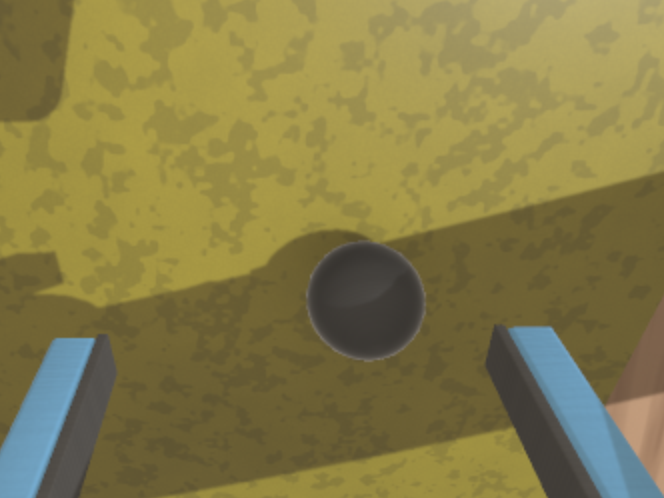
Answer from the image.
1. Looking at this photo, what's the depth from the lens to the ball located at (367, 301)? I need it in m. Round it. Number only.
0.12
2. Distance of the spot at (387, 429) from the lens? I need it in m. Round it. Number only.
0.19
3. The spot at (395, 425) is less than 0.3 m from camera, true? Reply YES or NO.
YES.
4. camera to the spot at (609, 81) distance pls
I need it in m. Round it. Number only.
0.12
